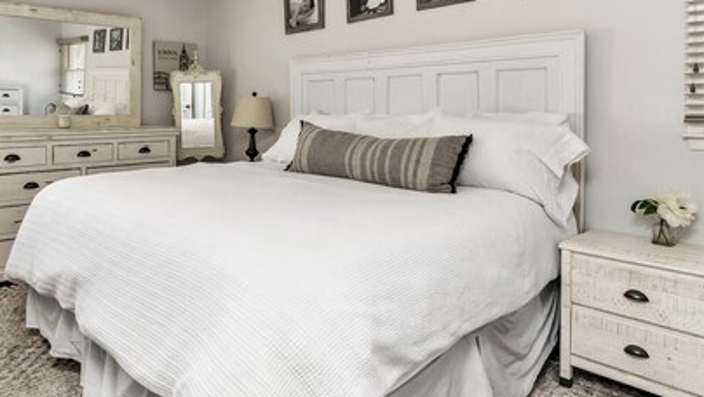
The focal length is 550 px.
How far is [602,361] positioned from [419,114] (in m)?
1.60

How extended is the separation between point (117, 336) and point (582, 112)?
2287 mm

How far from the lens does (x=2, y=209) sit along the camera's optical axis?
342 cm

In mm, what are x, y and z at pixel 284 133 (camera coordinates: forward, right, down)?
(3592, -449, -431)

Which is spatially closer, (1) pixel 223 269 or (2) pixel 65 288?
(1) pixel 223 269

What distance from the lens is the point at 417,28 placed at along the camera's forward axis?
3.48 metres

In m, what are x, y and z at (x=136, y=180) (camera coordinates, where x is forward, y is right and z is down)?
(2.59, -1.05, -0.09)

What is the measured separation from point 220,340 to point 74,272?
97 centimetres

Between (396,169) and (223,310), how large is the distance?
142cm

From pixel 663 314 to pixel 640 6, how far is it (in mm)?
1356

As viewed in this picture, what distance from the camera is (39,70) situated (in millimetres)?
3790

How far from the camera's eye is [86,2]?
405 centimetres

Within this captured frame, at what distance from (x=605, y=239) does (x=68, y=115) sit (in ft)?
11.9

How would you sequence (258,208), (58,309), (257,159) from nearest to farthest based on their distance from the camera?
(258,208)
(58,309)
(257,159)

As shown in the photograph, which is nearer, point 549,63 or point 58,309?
point 58,309

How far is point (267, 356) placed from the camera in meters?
1.27

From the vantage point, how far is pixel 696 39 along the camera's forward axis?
2492 millimetres

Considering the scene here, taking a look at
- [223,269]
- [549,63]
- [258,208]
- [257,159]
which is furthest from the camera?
[257,159]

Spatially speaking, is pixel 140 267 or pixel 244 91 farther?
pixel 244 91

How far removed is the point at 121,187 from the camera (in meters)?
2.38

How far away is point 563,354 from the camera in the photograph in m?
2.48

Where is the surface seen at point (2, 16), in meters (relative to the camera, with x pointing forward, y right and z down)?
(3.55, -2.45, -1.28)

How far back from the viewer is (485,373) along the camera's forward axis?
2.02m
